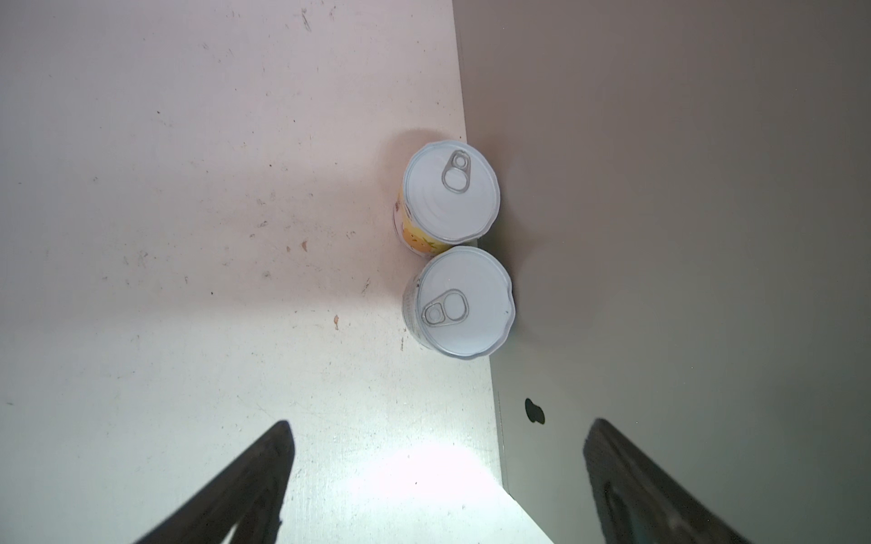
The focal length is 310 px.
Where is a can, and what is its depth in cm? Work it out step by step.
Location: (446, 208)
Endpoints: (423, 146), (462, 243)
Span in the image = √((462 - 423)² + (243 - 146)²) = 105 px
Real span ≈ 7.3 cm
Depth = focal length · real span / span in the image = 310 · 7.3 / 105 = 21.6 cm
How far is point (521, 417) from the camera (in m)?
0.226
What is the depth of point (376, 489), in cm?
23.5
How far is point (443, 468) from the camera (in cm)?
25.0
